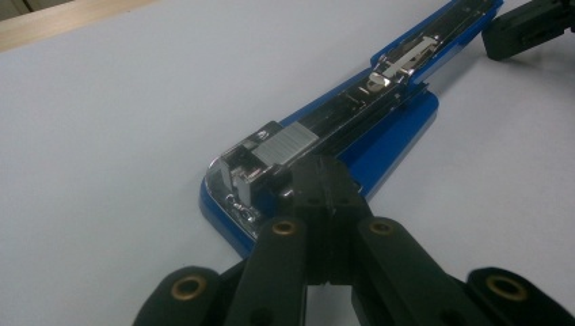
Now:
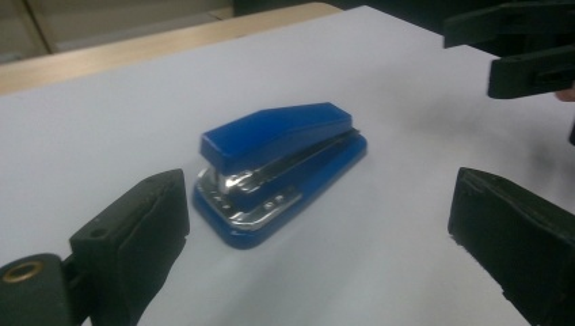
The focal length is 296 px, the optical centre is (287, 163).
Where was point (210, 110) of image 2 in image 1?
[216, 72]
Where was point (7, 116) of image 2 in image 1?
out of view
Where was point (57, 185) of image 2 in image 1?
[10, 196]
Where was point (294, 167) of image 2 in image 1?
[347, 148]
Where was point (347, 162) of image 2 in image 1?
[416, 132]
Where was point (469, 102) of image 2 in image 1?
hidden
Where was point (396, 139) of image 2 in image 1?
[473, 93]
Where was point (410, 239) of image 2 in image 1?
[526, 245]
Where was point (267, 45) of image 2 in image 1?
out of view
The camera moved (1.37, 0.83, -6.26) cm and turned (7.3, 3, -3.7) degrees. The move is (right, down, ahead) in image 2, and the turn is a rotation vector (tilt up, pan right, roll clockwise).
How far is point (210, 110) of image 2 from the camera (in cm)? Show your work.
Match in image 1: (216, 72)
Lens distortion: small
Without the rotation = (216, 72) rotated by (-7.3, -3, 3.7) degrees = (207, 106)
Disparity in y = 106 - 110 = -4 px, too small to triangulate
Depth by eye ≈ 25.4 cm
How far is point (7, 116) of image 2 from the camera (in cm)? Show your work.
Match in image 1: out of view, so can't triangulate
Depth by eye ≈ 21.9 cm
